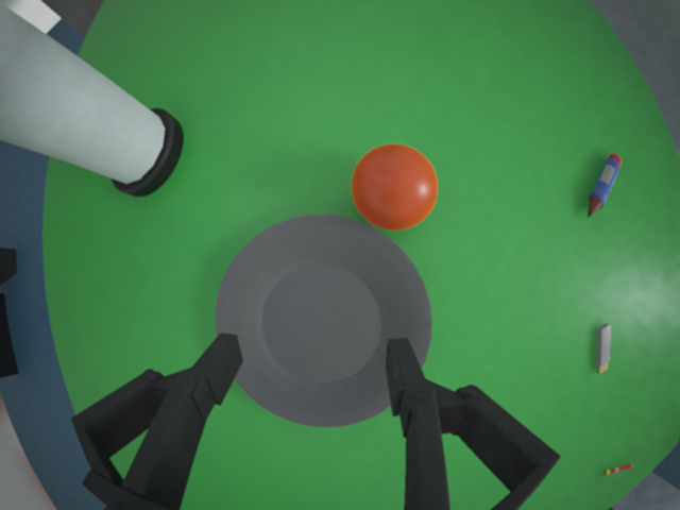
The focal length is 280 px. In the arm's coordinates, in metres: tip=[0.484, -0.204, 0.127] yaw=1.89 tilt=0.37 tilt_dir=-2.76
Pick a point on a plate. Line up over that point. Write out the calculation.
Plate: at (321, 318)
Spot straight below the gripper: (331, 317)
Offset right in the picture ≈ -0.008 m
Offset up in the picture ≈ -0.001 m
Picture right, in the arm's axes = (cos(yaw), sin(yaw)) = (cos(1.89), sin(1.89)) = (-0.314, 0.949)
Picture up, in the arm's axes = (-sin(yaw), cos(yaw)) = (-0.949, -0.314)
Move = offset right × picture right + offset up × picture up = -0.008 × (-0.314, 0.949) + (-0.001) × (-0.949, -0.314) = (0.003, -0.007) m
New position = tip + move = (0.484, -0.204) + (0.003, -0.007) = (0.487, -0.211) m
Distance to move = √(0.003² + (-0.007)²) = 0.008 m
Lined up before moving (within 0.02 m)? 0.008 < 0.02, so yes
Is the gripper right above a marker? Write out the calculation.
Marker: at (604, 184)
Spot straight below the gripper: (331, 317)
Offset right in the picture ≈ 0.260 m
Offset up in the picture ≈ 0.111 m
Picture right, in the arm's axes = (cos(yaw), sin(yaw)) = (cos(1.89), sin(1.89)) = (-0.314, 0.949)
Picture up, in the arm's axes = (-sin(yaw), cos(yaw)) = (-0.949, -0.314)
Move = offset right × picture right + offset up × picture up = 0.260 × (-0.314, 0.949) + 0.111 × (-0.949, -0.314) = (-0.187, 0.212) m
New position = tip + move = (0.484, -0.204) + (-0.187, 0.212) = (0.297, 0.008) m
Distance to move = √((-0.187)² + 0.212²) = 0.283 m
Lined up (within 0.02 m)? 0.283 ≥ 0.02, so no
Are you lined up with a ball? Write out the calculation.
Ball: at (394, 187)
Spot straight below the gripper: (331, 317)
Offset right in the picture ≈ 0.040 m
Offset up in the picture ≈ 0.079 m
Picture right, in the arm's axes = (cos(yaw), sin(yaw)) = (cos(1.89), sin(1.89)) = (-0.314, 0.949)
Picture up, in the arm's axes = (-sin(yaw), cos(yaw)) = (-0.949, -0.314)
Move = offset right × picture right + offset up × picture up = 0.040 × (-0.314, 0.949) + 0.079 × (-0.949, -0.314) = (-0.088, 0.013) m
New position = tip + move = (0.484, -0.204) + (-0.088, 0.013) = (0.396, -0.191) m
Distance to move = √((-0.088)² + 0.013²) = 0.089 m
Lined up (within 0.02 m)? 0.089 ≥ 0.02, so no
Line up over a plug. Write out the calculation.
Plug: at (602, 346)
Spot straight below the gripper: (331, 317)
Offset right in the picture ≈ 0.261 m
Offset up in the picture ≈ -0.045 m
Picture right, in the arm's axes = (cos(yaw), sin(yaw)) = (cos(1.89), sin(1.89)) = (-0.314, 0.949)
Picture up, in the arm's axes = (-sin(yaw), cos(yaw)) = (-0.949, -0.314)
Move = offset right × picture right + offset up × picture up = 0.261 × (-0.314, 0.949) + (-0.045) × (-0.949, -0.314) = (-0.039, 0.262) m
New position = tip + move = (0.484, -0.204) + (-0.039, 0.262) = (0.445, 0.058) m
Distance to move = √((-0.039)² + 0.262²) = 0.265 m
Lined up before moving (within 0.02 m)? 0.265 ≥ 0.02, so no
